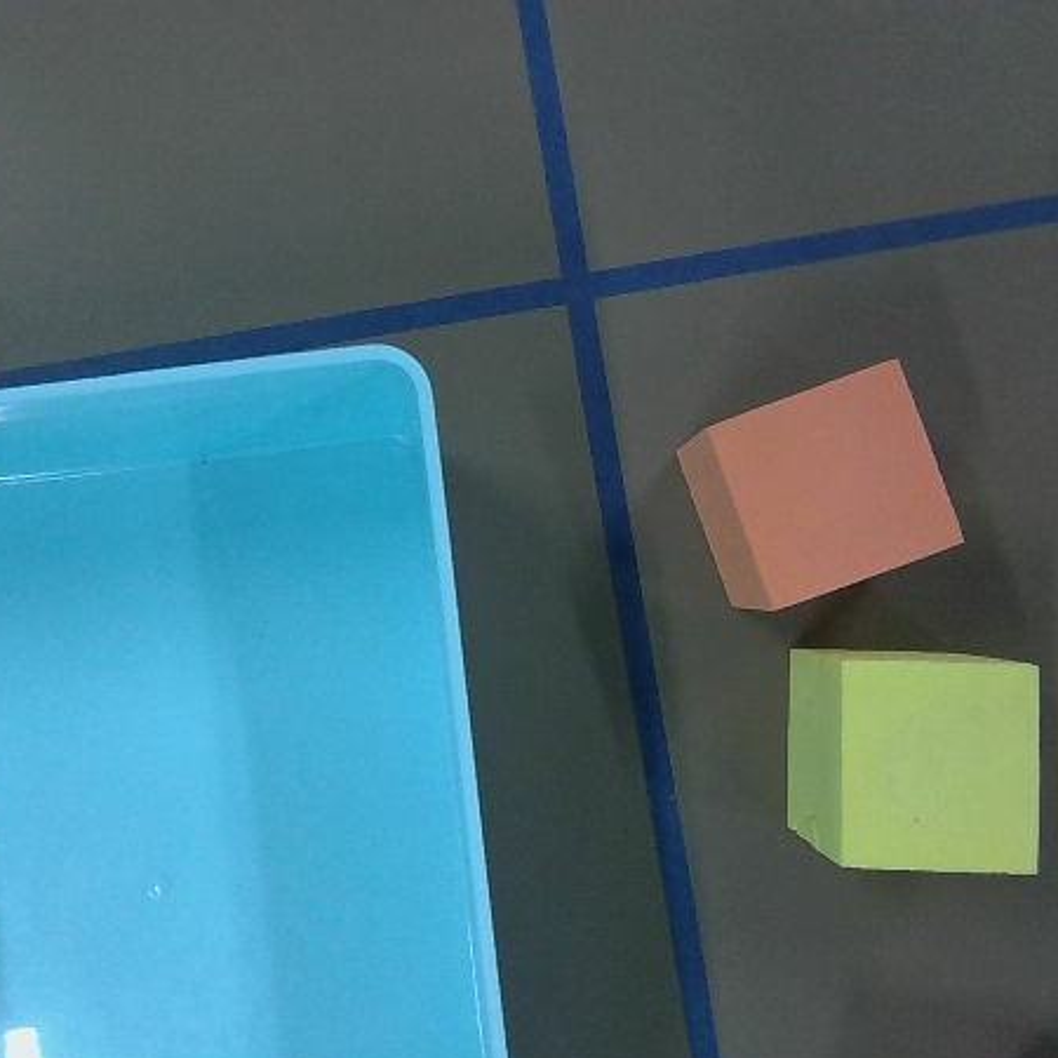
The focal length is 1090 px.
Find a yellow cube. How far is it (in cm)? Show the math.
Location: (918, 758)
Edges: (785, 758), (1039, 766)
Size in pixels = √((1039 - 785)² + (766 - 758)²) = 254 px
Physical size ≈ 8.1 cm
Distance = focal length × physical size / size in pixels = 1090 × 8.1 / 254 = 34.8 cm
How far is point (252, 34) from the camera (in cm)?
39.6
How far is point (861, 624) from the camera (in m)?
0.389
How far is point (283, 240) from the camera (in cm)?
39.5
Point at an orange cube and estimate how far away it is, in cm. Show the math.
Location: (821, 480)
Edges: (706, 533), (931, 449)
Size in pixels = √((931 - 706)² + (533 - 449)²) = 240 px
Physical size ≈ 7.5 cm
Distance = focal length × physical size / size in pixels = 1090 × 7.5 / 240 = 34.1 cm
